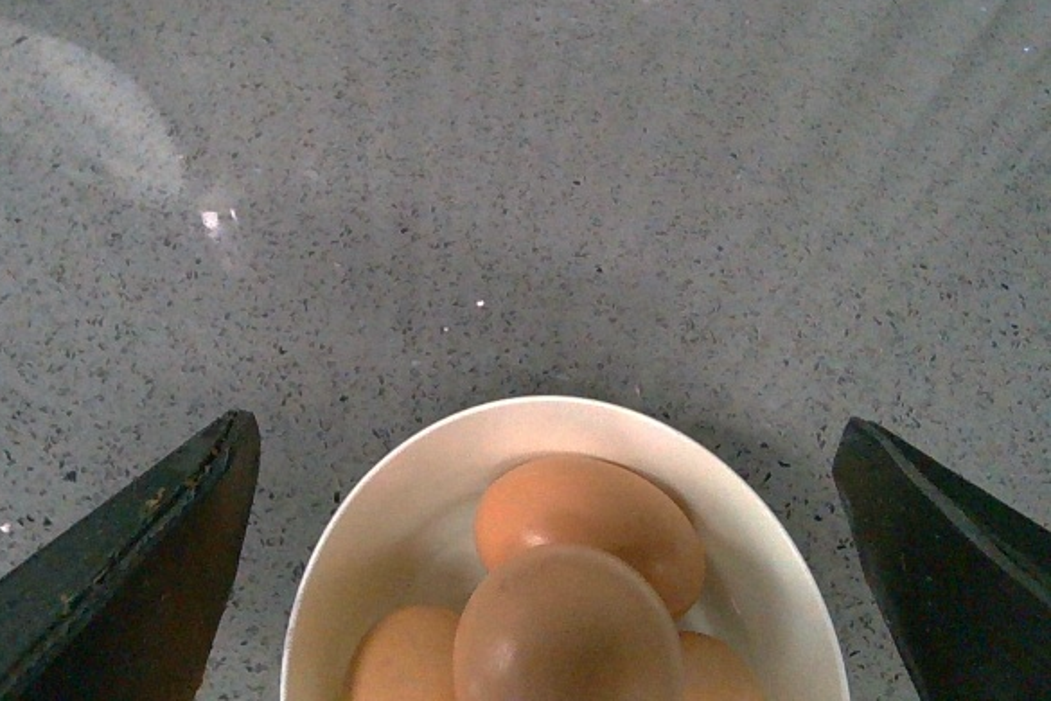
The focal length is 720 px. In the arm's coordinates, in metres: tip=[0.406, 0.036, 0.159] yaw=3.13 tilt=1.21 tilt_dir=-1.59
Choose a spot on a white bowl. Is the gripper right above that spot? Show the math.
White bowl: pixel (394, 549)
Where the gripper would land: (506, 552)
Error right in the picture ≈ -0.024 m
Error up in the picture ≈ 0.014 m
Picture right, in the arm's axes = (cos(yaw), sin(yaw)) = (cos(3.13), sin(3.13)) = (-1.000, 0.012)
Picture up, in the arm's axes = (-sin(yaw), cos(yaw)) = (-0.012, -1.000)
Move = error right × picture right + error up × picture up = -0.024 × (-1.000, 0.012) + 0.014 × (-0.012, -1.000) = (0.024, -0.014) m
Goal = tip + move = (0.406, 0.036) + (0.024, -0.014) = (0.430, 0.022) m
Distance to move = √(0.024² + (-0.014)²) = 0.028 m
Lined up (within 0.02 m)? 0.028 ≥ 0.02, so no
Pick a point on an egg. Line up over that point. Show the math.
Egg: pixel (557, 498)
Where the gripper would land: (506, 552)
Error right in the picture ≈ 0.015 m
Error up in the picture ≈ 0.022 m
Picture right, in the arm's axes = (cos(yaw), sin(yaw)) = (cos(3.13), sin(3.13)) = (-1.000, 0.012)
Picture up, in the arm's axes = (-sin(yaw), cos(yaw)) = (-0.012, -1.000)
Move = error right × picture right + error up × picture up = 0.015 × (-1.000, 0.012) + 0.022 × (-0.012, -1.000) = (-0.015, -0.022) m
Goal = tip + move = (0.406, 0.036) + (-0.015, -0.022) = (0.391, 0.014) m
Distance to move = √((-0.015)² + (-0.022)²) = 0.027 m
Lined up before the move (within 0.02 m)? 0.027 ≥ 0.02, so no
